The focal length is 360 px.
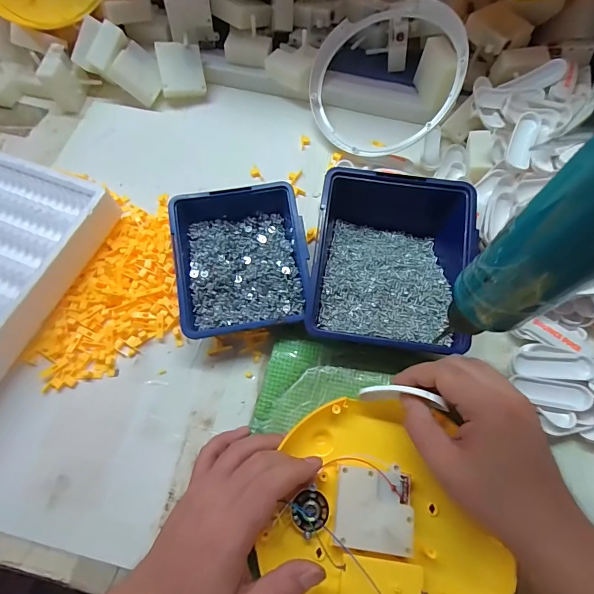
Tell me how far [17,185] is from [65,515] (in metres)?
0.324

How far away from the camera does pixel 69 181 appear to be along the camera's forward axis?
0.373 meters

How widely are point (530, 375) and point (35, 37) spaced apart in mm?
661

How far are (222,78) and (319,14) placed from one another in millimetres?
147

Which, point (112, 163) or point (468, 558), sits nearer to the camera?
point (468, 558)

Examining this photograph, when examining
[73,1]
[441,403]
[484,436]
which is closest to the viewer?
[484,436]

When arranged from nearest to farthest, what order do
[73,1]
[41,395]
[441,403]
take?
1. [441,403]
2. [41,395]
3. [73,1]

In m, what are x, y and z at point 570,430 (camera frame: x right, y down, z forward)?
(0.240, 0.117, 0.316)

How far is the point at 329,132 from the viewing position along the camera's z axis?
45.4 centimetres

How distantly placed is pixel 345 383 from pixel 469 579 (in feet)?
0.549

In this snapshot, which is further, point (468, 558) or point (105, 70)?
point (105, 70)

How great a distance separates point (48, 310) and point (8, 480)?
0.490ft

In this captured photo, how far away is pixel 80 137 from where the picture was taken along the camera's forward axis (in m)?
0.459

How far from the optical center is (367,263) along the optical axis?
1.165 feet

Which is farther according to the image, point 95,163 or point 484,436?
point 95,163

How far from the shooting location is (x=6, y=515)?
11.94 inches

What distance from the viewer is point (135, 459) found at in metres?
0.320

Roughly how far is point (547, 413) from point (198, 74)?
1.783ft

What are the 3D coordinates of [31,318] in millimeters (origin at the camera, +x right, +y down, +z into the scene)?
(-242, 19, 335)

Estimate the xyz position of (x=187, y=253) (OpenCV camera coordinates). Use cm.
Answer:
(-10.5, -4.2, 35.2)

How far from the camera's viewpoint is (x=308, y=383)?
33.2 centimetres

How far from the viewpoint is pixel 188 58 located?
463 millimetres

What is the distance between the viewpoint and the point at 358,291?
33.9 cm
